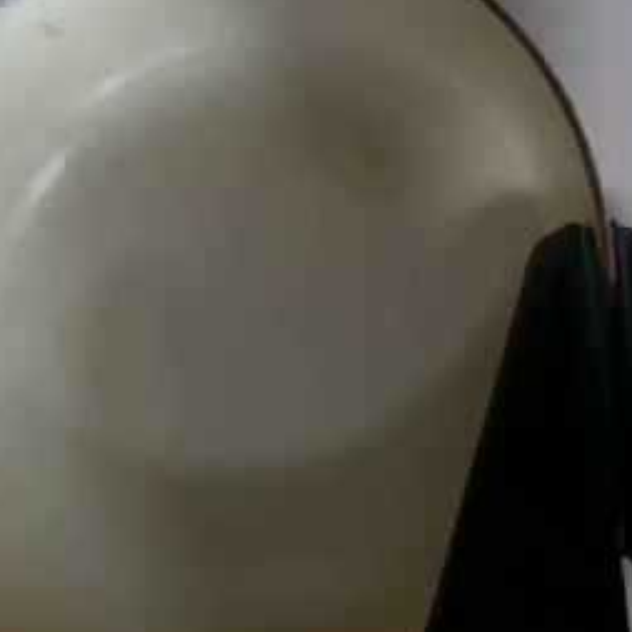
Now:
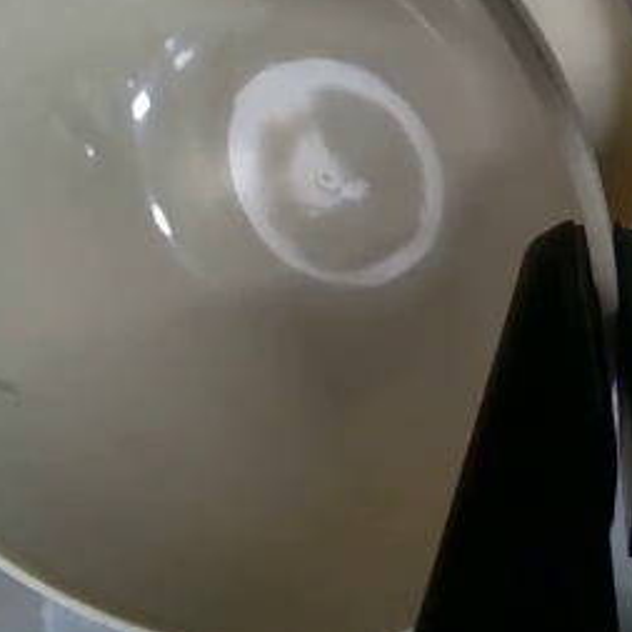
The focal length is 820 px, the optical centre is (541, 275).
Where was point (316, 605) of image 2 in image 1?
out of view
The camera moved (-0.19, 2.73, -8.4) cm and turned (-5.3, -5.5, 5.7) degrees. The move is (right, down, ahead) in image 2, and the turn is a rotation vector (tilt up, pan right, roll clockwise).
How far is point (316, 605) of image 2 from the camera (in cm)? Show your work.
Match in image 1: out of view, so can't triangulate
Depth by eye ≈ 15.7 cm
